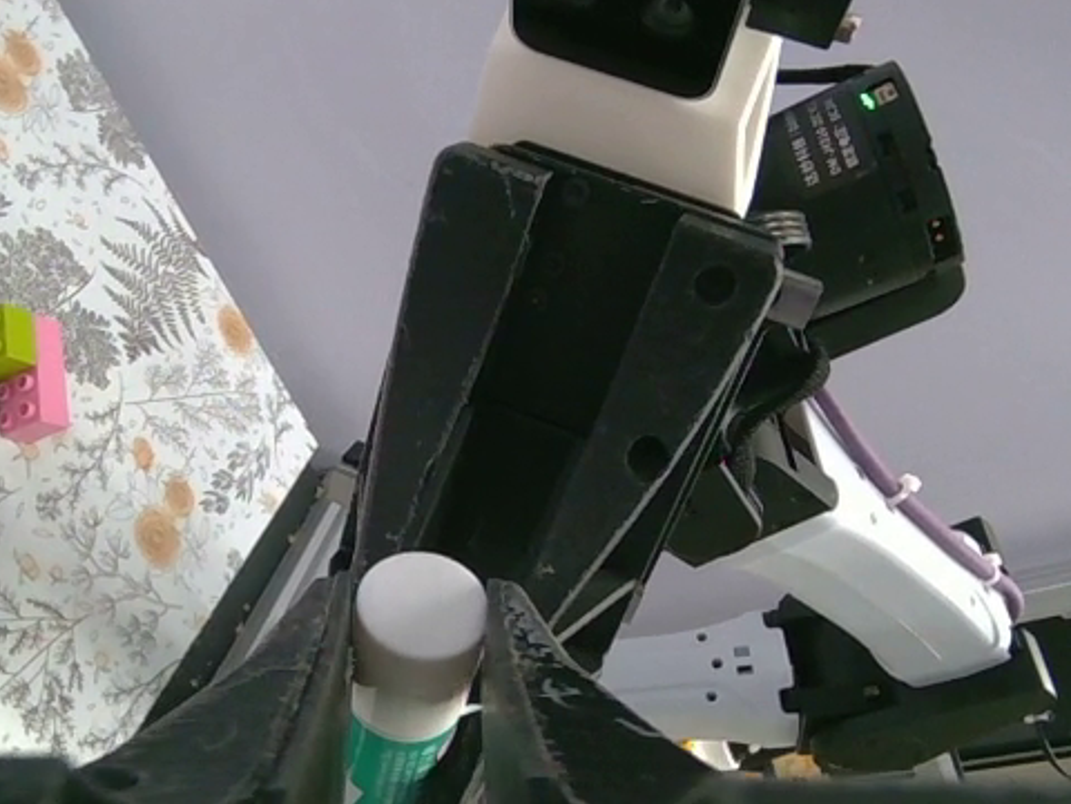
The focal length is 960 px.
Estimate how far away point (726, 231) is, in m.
0.173
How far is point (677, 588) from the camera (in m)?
0.871
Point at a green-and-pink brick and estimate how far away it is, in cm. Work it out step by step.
Pixel: (14, 362)
Opposite edges: (6, 304), (26, 441)
Apparent size = sqrt((26 - 6)**2 + (441 - 304)**2) = 138 px
Physical size ~ 7.4 cm
Distance from the camera = focal length * physical size / apparent size = 960 * 7.4 / 138 = 51.5 cm
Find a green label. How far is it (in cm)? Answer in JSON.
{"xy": [389, 771], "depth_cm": 15.4}
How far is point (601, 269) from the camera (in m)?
0.188
